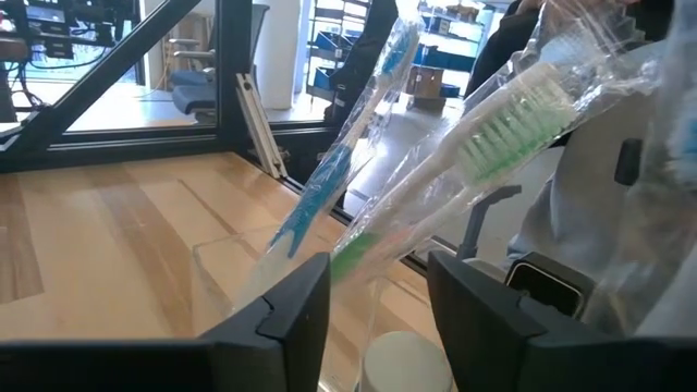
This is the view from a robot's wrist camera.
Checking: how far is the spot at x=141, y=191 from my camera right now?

13.9 inches

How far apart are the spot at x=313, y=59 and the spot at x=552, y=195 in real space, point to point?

146.6 inches

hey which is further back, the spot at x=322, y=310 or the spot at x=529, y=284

the spot at x=529, y=284

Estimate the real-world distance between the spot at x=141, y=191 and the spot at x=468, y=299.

14.3 inches

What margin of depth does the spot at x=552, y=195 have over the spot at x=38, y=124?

12.3 inches

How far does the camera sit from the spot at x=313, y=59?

155.3 inches

